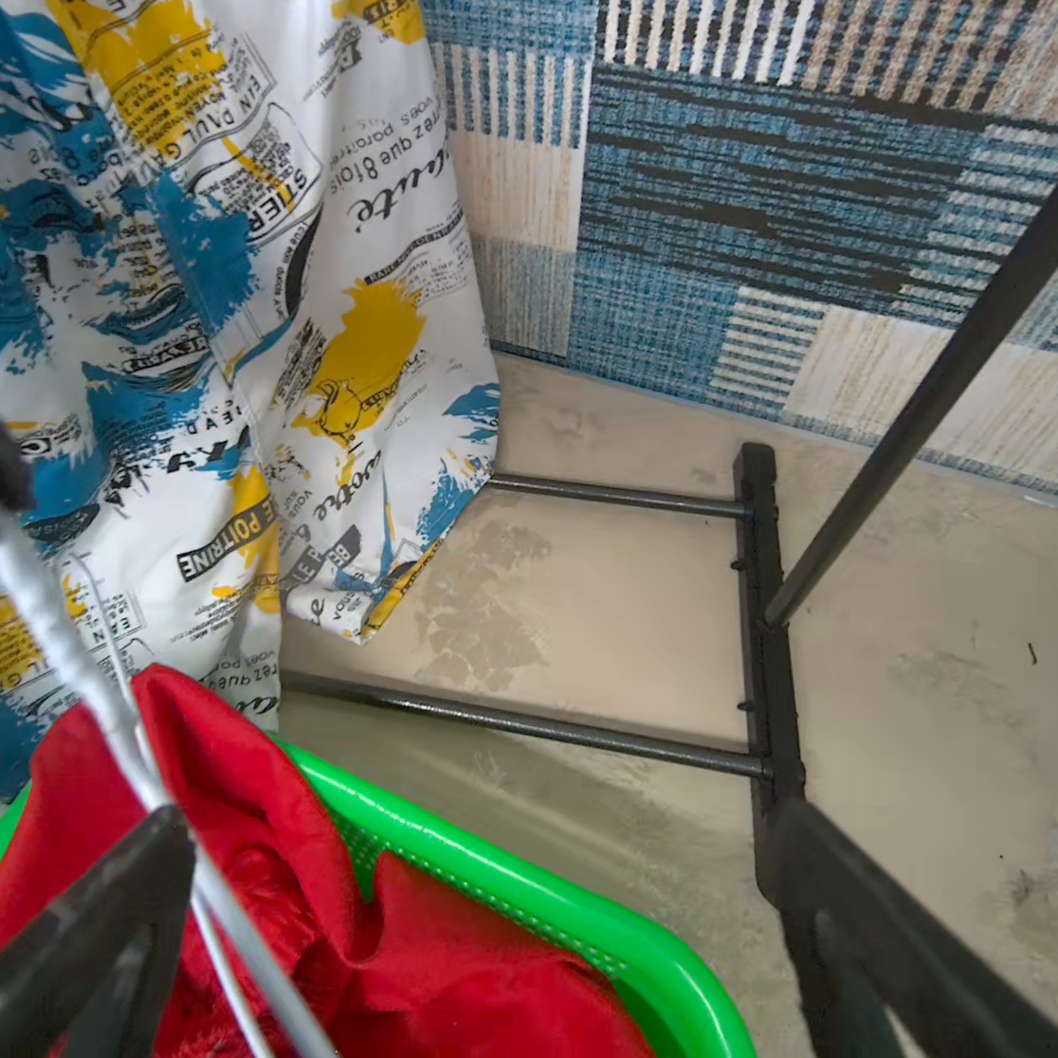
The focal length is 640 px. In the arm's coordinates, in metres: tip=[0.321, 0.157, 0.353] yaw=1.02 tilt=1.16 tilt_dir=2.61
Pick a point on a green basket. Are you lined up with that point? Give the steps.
Green basket: pixel (677, 1002)
Spot straight below the gripper: (506, 994)
Error right in the picture ≈ 0.075 m
Error up in the picture ≈ -0.003 m
Picture right, in the arm's axes = (cos(yaw), sin(yaw)) = (cos(1.02), sin(1.02)) = (0.523, 0.852)
Picture up, in the arm's axes = (-sin(yaw), cos(yaw)) = (-0.852, 0.523)
Move = error right × picture right + error up × picture up = 0.075 × (0.523, 0.852) + (-0.003) × (-0.852, 0.523) = (0.042, 0.062) m
New position = tip + move = (0.321, 0.157) + (0.042, 0.062) = (0.363, 0.219) m
Length of the move = √(0.042² + 0.062²) = 0.075 m
Lined up (within 0.02 m)? 0.075 ≥ 0.02, so no
